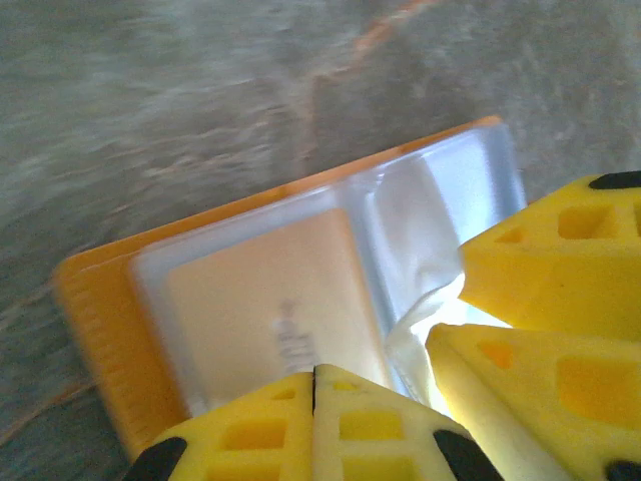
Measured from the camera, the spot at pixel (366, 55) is 12.7cm away.
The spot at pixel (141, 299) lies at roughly 9.0cm from the camera.
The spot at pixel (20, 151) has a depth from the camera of 7.8cm.
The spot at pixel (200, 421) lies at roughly 6.7cm from the camera.
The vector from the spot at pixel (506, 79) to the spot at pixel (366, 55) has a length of 8.0cm.
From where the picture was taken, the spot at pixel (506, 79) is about 17.0cm away.
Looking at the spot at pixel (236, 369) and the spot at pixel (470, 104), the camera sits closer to the spot at pixel (236, 369).
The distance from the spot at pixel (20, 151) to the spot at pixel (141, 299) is 3.9cm.
